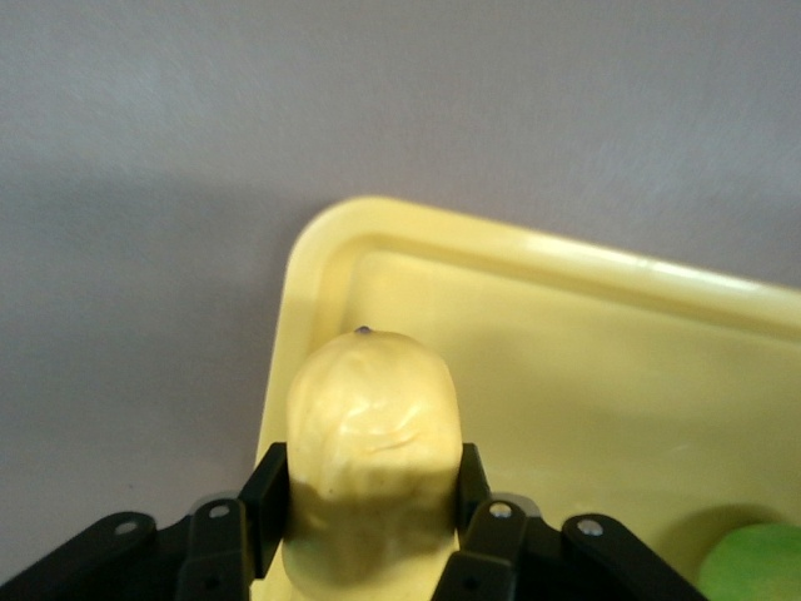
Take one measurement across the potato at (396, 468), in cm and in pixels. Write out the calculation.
Real span ≈ 4.8 cm
Edge pixels: (288, 462), (457, 472)
Span in pixels = sqrt((457 - 288)^2 + (472 - 462)^2) = 169 px
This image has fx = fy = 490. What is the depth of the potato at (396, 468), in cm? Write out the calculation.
Depth = focal length * real span / span in pixels = 490 * 4.8 / 169 = 13.9 cm
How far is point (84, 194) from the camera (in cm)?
23.2
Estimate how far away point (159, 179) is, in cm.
22.9
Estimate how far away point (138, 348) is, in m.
0.245
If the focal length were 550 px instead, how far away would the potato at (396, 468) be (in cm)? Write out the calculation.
Depth = focal length * real span / span in pixels = 550 * 4.8 / 169 = 15.6 cm
